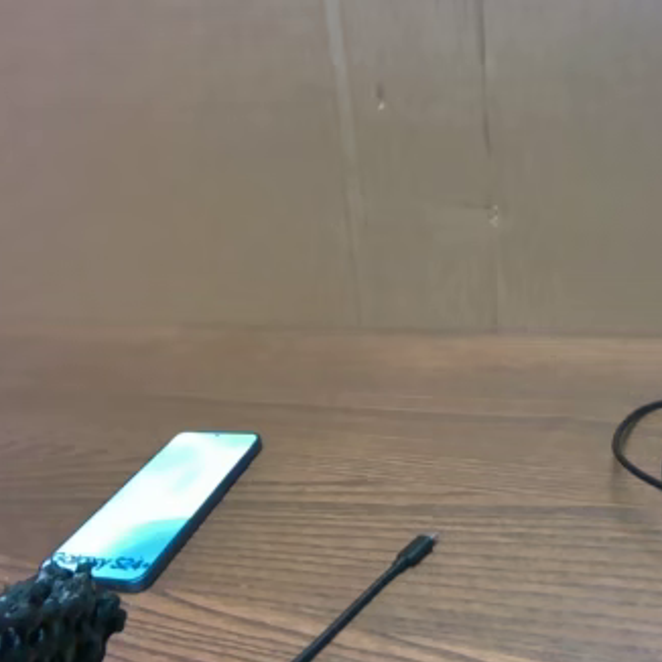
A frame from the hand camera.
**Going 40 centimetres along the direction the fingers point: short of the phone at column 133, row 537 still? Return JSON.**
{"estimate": false}

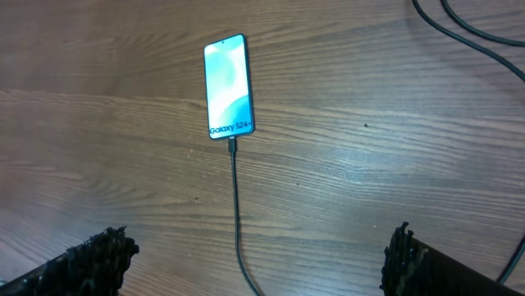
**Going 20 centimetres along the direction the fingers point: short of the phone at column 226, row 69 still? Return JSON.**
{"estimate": true}

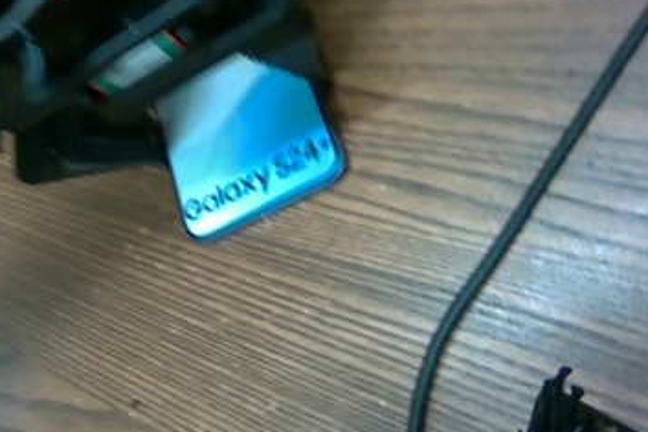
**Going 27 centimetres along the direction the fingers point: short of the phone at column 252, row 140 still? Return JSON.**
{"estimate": false}

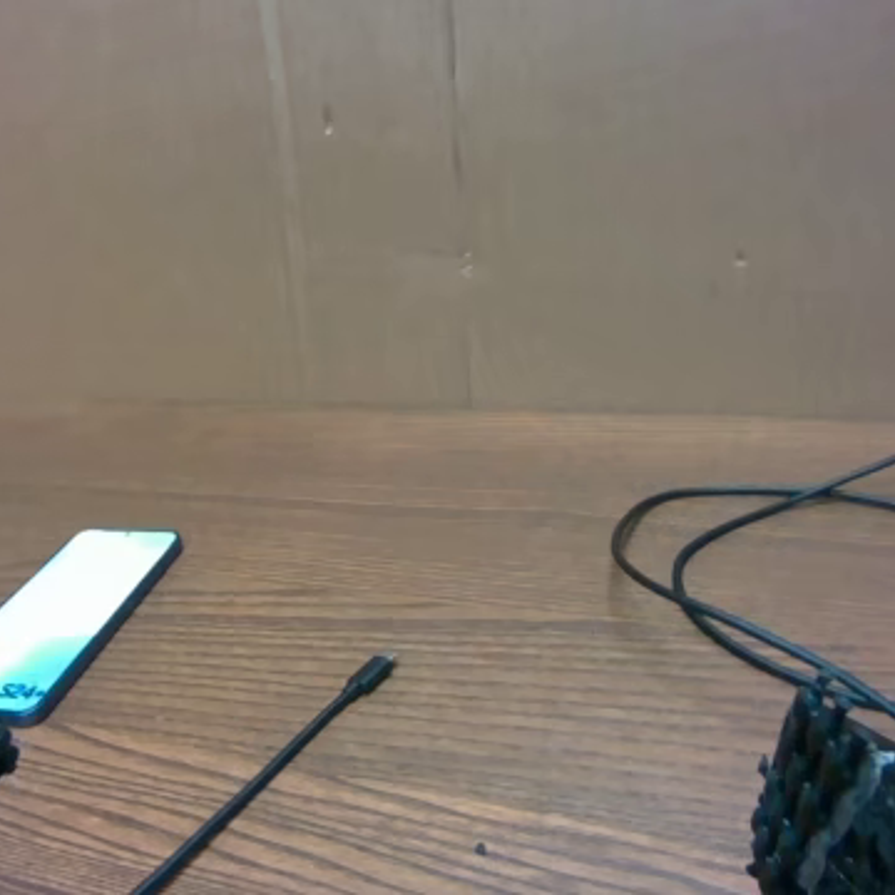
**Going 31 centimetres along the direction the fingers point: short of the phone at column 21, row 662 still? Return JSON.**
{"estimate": false}

